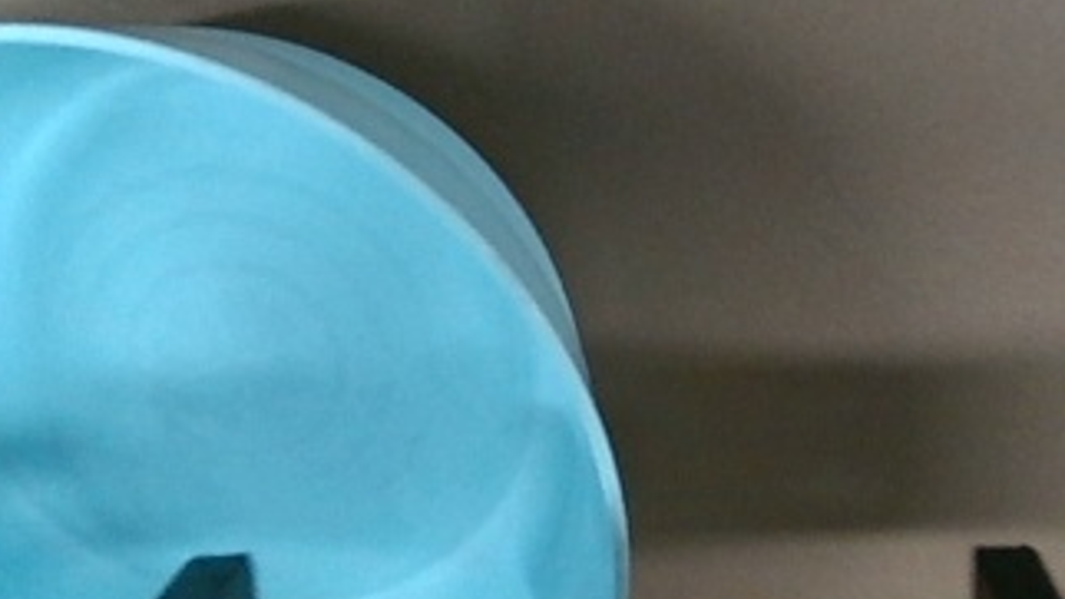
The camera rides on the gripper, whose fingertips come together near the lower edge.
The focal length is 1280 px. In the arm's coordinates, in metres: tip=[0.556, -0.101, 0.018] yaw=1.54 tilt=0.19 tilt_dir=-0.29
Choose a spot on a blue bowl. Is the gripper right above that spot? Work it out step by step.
Blue bowl: pixel (84, 435)
Where the gripper would land: (618, 590)
Gap right in the image ~ -0.082 m
Gap up in the image ~ 0.006 m
Image right, in the arm's axes = (cos(yaw), sin(yaw)) = (cos(1.54), sin(1.54)) = (0.031, 1.000)
Image up, in the arm's axes = (-sin(yaw), cos(yaw)) = (-1.000, 0.031)
Move = gap right * image right + gap up * image up = -0.082 * (0.031, 1.000) + 0.006 * (-1.000, 0.031) = (-0.009, -0.082) m
Target = tip + move = (0.556, -0.101) + (-0.009, -0.082) = (0.547, -0.183) m
Length of the move = sqrt((-0.009)**2 + (-0.082)**2) = 0.082 m
Lined up (within 0.02 m)? 0.082 >= 0.02, so no
